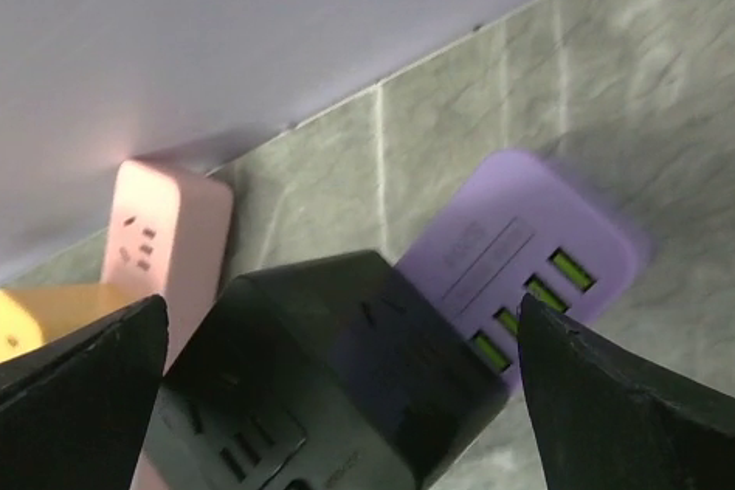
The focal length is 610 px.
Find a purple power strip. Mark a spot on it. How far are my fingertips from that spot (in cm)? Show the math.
Where the fingertips would meet: pixel (338, 313), depth ≈ 14.9 cm
Purple power strip: pixel (527, 248), depth ≈ 15.8 cm
Forward = object depth − fingertip depth = 15.8 − 14.9 = 0.9 cm
Right of the fingertips ≈ 4.9 cm
Down from the fingertips ≈ -1.5 cm
Straight-line distance = √(forward² + right² + down²) = √(0.9² + 4.9² + (-1.5)²) = 5.2 cm
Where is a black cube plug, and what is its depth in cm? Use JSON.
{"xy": [318, 411], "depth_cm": 11.9}
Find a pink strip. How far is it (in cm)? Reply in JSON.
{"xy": [171, 233], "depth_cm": 22.3}
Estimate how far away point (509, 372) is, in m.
0.163
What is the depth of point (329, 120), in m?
0.222
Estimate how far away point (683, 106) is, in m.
0.165
